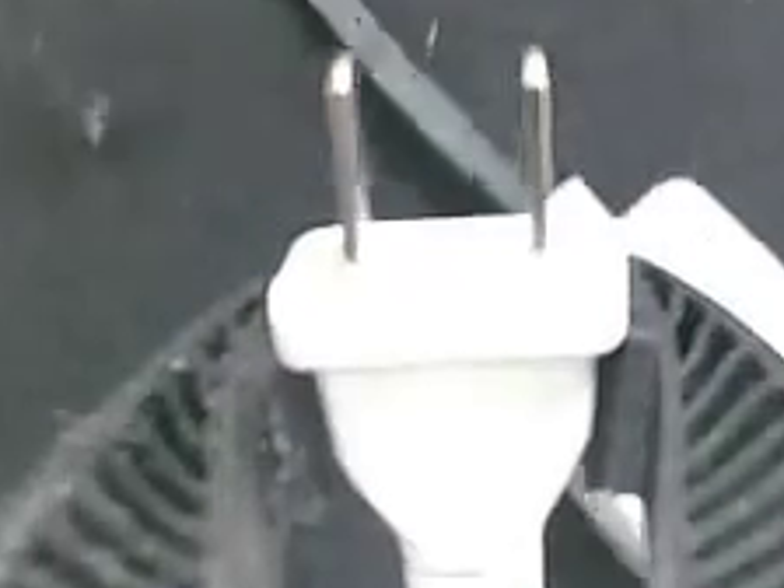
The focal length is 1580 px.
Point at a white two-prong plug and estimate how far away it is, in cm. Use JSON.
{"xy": [456, 337], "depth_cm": 11.1}
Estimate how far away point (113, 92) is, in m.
0.182
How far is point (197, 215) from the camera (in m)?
0.181
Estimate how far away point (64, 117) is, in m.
0.180
